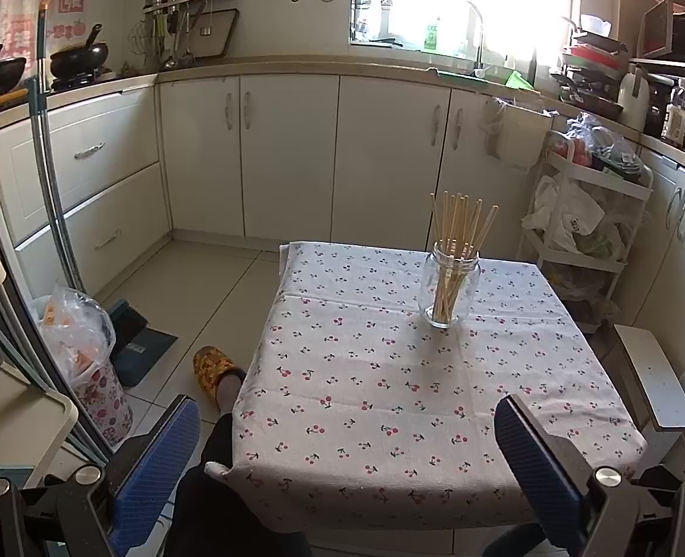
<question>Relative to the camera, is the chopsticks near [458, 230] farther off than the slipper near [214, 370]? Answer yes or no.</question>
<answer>No.</answer>
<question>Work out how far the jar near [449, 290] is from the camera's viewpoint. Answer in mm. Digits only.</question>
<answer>510</answer>
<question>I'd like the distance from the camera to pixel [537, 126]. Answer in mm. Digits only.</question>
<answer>936</answer>
